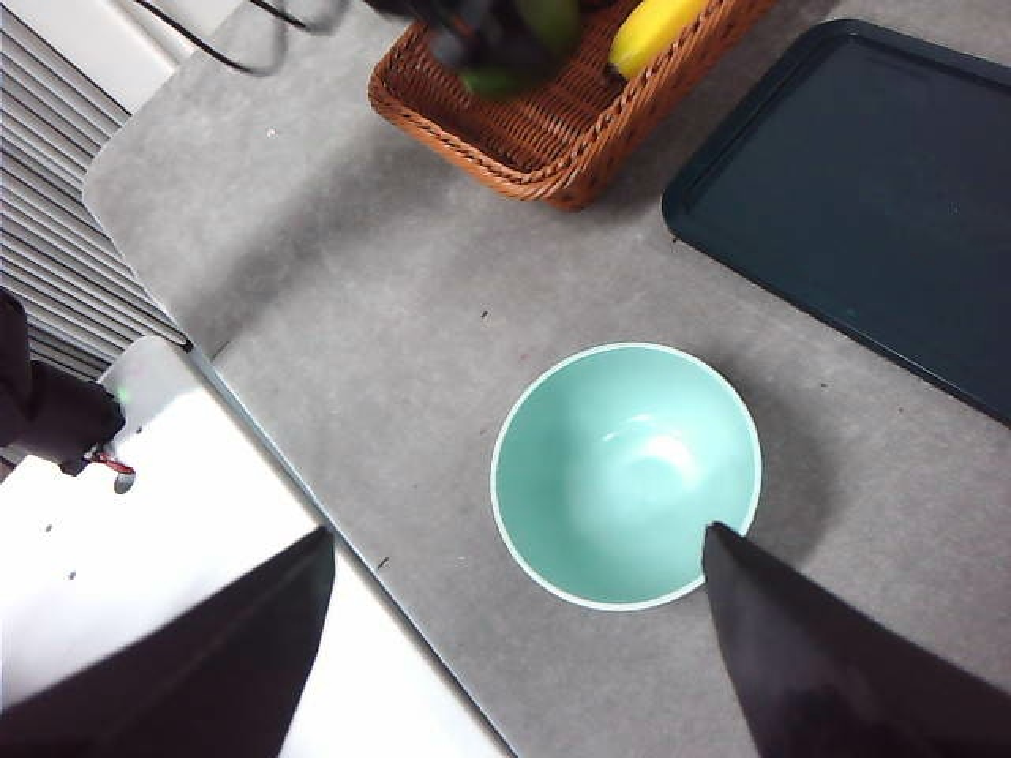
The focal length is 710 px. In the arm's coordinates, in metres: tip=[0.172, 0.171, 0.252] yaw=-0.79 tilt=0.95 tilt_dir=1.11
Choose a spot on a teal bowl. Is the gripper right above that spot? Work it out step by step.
Teal bowl: at (624, 472)
Where the gripper would land: (736, 685)
Error right in the picture: about -0.039 m
Error up in the picture: about 0.099 m
Picture right, in the arm's axes = (cos(yaw), sin(yaw)) = (cos(-0.79), sin(-0.79)) = (0.704, -0.710)
Picture up, in the arm's axes = (-sin(yaw), cos(yaw)) = (0.710, 0.704)
Move = error right * picture right + error up * picture up = -0.039 * (0.704, -0.710) + 0.099 * (0.710, 0.704) = (0.043, 0.097) m
Target = tip + move = (0.172, 0.171) + (0.043, 0.097) = (0.215, 0.268) m
Length of the move = sqrt(0.043^2 + 0.097^2) = 0.106 m
Lined up (within 0.02 m)? 0.106 >= 0.02, so no
